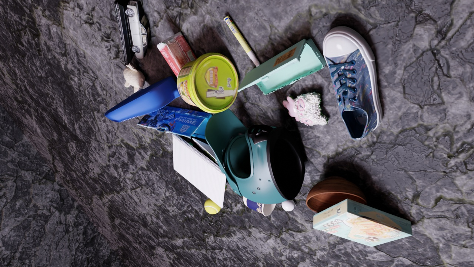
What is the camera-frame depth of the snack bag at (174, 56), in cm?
89.0
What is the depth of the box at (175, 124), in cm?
107.8
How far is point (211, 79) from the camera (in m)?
0.805
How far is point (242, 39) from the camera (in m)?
0.779
